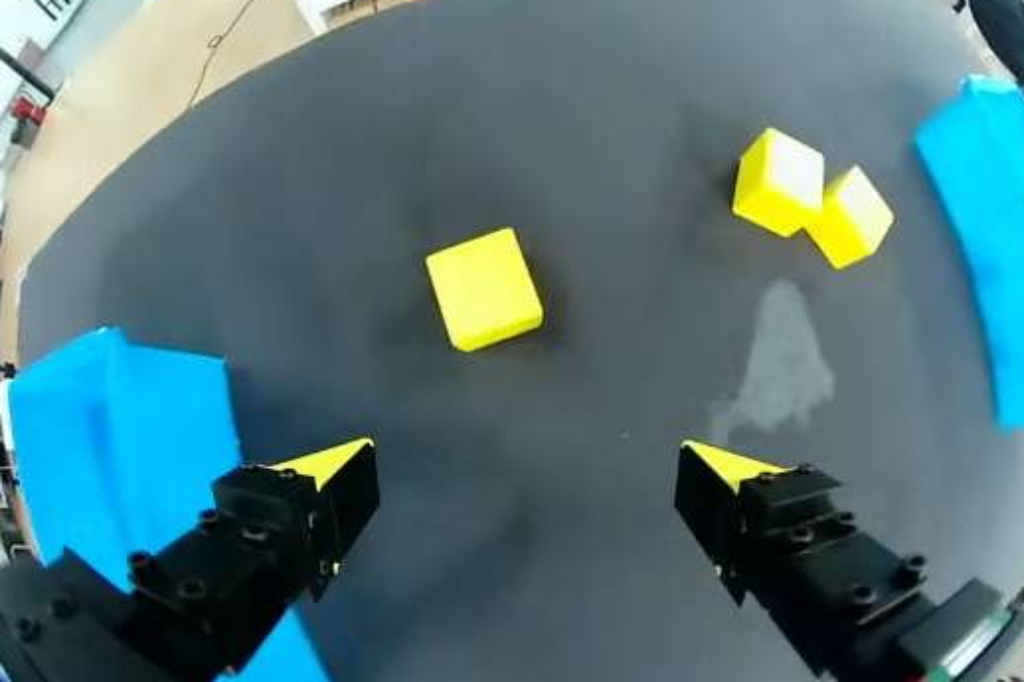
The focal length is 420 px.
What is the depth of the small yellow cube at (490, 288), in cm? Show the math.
Real size ~ 3.0 cm
Endpoints: (439, 308), (530, 274)
Apparent size = sqrt((530 - 439)**2 + (308 - 274)**2) = 97 px
Distance from the camera = focal length * real size / apparent size = 420 * 3.0 / 97 = 13.0 cm
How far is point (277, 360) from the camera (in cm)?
15.4
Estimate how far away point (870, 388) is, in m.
0.147
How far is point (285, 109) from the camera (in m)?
0.181
